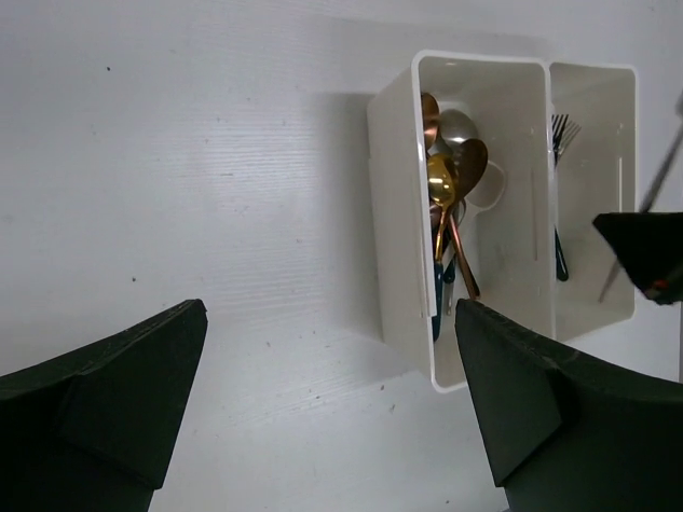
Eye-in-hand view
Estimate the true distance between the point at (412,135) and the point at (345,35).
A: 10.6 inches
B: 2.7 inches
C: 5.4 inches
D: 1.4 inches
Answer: C: 5.4 inches
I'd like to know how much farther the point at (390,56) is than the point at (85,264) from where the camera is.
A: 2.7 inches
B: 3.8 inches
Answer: B: 3.8 inches
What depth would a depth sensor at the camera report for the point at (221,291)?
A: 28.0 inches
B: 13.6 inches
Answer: B: 13.6 inches
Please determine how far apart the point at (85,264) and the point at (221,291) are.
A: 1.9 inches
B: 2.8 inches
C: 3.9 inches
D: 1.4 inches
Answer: C: 3.9 inches
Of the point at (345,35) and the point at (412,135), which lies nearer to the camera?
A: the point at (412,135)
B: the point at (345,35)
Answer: A: the point at (412,135)
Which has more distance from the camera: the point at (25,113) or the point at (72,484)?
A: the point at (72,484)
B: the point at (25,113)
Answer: B: the point at (25,113)
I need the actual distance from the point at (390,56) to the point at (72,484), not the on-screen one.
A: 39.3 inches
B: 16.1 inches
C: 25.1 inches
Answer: B: 16.1 inches
